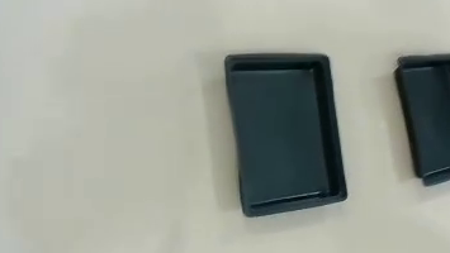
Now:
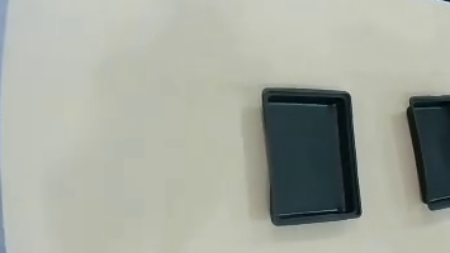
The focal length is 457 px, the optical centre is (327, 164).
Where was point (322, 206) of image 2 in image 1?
[302, 190]
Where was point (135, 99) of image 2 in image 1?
[76, 78]
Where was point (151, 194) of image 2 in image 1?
[101, 189]
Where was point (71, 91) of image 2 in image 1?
[4, 76]
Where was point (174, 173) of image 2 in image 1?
[126, 163]
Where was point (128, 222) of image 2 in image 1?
[77, 224]
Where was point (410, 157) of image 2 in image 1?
[399, 126]
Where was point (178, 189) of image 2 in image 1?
[132, 181]
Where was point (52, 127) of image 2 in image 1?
out of view
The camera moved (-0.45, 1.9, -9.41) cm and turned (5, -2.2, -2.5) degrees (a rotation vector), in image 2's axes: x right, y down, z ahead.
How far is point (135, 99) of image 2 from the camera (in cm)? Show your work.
Same point in image 1: (76, 78)
Lens distortion: too large to triangulate
Depth ≈ 56.5 cm
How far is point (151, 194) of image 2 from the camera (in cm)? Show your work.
Same point in image 1: (101, 189)
Lens distortion: too large to triangulate
Depth ≈ 56.0 cm
